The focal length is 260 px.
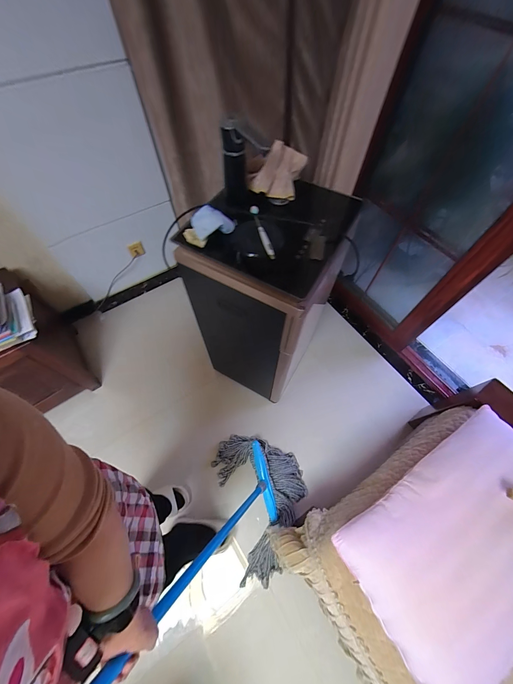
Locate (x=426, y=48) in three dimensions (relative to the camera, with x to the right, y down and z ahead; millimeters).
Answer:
(516, -889, 792)

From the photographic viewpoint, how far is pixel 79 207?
1168 millimetres

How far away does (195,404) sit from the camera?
1.427m

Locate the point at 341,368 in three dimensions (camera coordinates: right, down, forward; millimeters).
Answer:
(465, 145, 1435)

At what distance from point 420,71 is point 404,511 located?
4.481 ft

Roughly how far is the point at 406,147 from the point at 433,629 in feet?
5.381

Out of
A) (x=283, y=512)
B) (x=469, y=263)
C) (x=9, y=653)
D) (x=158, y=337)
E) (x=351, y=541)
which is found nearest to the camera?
(x=9, y=653)

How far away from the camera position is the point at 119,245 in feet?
4.360

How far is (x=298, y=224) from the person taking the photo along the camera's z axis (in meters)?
0.687

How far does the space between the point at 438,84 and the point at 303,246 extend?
0.884 metres

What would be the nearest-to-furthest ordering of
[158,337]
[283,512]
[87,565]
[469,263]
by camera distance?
[87,565], [469,263], [283,512], [158,337]

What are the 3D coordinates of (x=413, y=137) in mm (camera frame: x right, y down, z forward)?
(683, -889, 1136)

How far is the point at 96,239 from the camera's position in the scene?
4.166 feet

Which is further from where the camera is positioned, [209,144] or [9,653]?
[209,144]

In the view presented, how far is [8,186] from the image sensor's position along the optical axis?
1070 mm

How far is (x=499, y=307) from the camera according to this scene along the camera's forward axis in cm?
168.0

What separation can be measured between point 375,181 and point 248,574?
1.925 meters

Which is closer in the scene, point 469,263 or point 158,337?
point 469,263

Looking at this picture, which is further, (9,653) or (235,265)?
(235,265)

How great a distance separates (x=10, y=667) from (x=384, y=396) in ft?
4.829

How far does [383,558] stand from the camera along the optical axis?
63.9 centimetres

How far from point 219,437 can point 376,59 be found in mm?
1488

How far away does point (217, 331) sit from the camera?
106.1 cm
